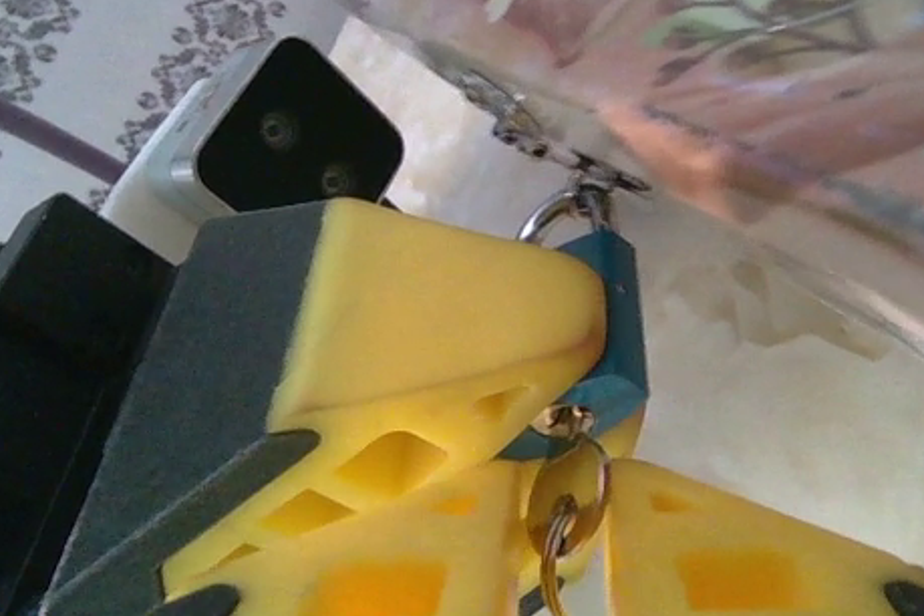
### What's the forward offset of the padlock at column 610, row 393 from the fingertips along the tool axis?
0.3 in.

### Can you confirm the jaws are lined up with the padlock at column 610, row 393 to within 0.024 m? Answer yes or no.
Yes.

